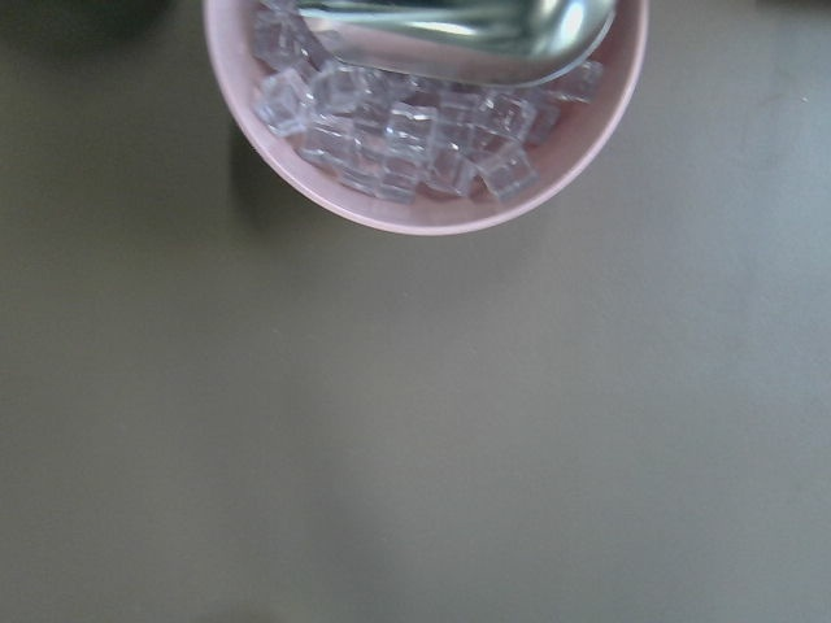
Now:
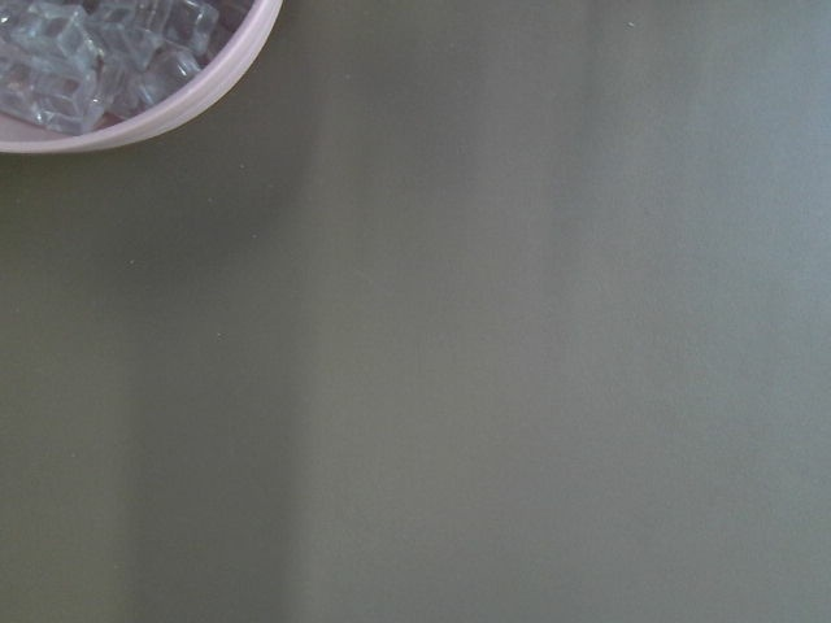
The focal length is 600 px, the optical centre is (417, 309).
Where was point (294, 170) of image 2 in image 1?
[542, 221]
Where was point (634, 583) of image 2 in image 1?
[790, 535]
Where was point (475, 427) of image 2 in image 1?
[677, 421]
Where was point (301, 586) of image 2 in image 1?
[540, 550]
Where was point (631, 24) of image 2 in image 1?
[806, 101]
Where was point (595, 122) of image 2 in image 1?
[776, 180]
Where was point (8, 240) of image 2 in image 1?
[310, 282]
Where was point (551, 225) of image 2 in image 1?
[740, 261]
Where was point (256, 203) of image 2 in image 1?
[512, 248]
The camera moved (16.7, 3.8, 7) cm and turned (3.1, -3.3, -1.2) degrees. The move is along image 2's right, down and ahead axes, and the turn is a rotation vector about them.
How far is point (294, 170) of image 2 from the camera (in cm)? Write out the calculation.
In image 1: (542, 221)
Lens distortion: small
Without the rotation = (542, 221) rotated by (-3.1, 3.3, 1.2) degrees = (579, 256)
Disparity in x = 579 - 294 = 285 px
Pixels from centre = 579 - 417 = 162 px
Depth = (focal length × move right - pixels from centre × move ahead) / disparity = (600 × 16.7 - 162 × 7) / 285 = (10020 - 1134) / 285 = 8886 / 285 = 31.2 cm
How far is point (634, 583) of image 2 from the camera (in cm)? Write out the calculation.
In image 1: (790, 535)
Lens distortion: small
Without the rotation = (790, 535) rotated by (-3.1, 3.3, 1.2) degrees = (844, 591)
Disparity in x = 844 - 634 = 210 px
Pixels from centre = 844 - 417 = 427 px
Depth = (focal length × move right - pixels from centre × move ahead) / disparity = (600 × 16.7 - 427 × 7) / 210 = (10020 - 2989) / 210 = 7031 / 210 = 33.5 cm
